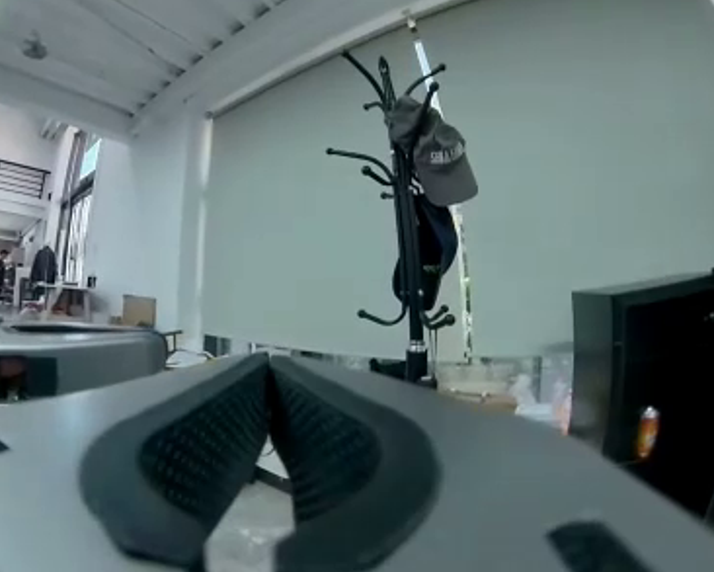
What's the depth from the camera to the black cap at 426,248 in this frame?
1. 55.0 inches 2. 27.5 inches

2. 27.5 inches

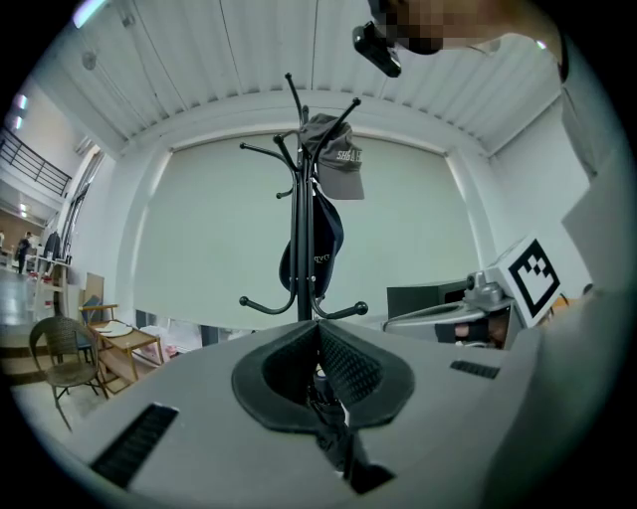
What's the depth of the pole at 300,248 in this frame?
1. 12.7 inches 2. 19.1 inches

1. 12.7 inches

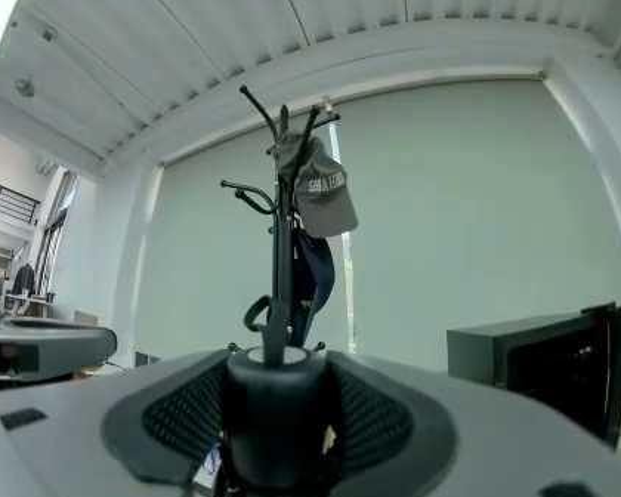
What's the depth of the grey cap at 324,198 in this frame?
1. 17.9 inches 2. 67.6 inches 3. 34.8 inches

1. 17.9 inches

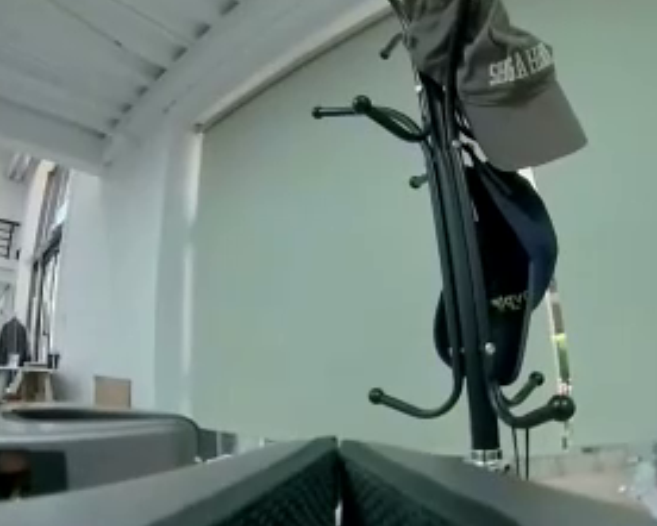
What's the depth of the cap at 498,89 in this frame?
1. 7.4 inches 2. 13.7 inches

2. 13.7 inches

